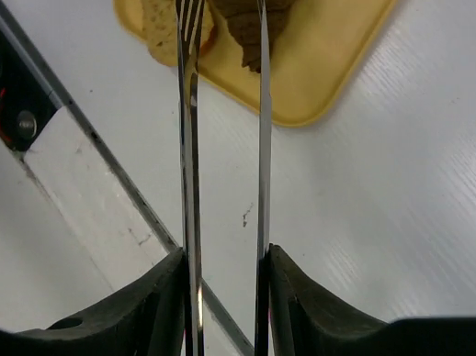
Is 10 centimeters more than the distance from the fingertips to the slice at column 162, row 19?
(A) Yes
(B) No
B
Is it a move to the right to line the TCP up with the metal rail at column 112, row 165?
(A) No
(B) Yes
A
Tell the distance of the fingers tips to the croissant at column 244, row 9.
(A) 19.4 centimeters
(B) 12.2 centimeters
A
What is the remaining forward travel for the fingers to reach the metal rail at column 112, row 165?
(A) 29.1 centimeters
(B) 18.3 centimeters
B
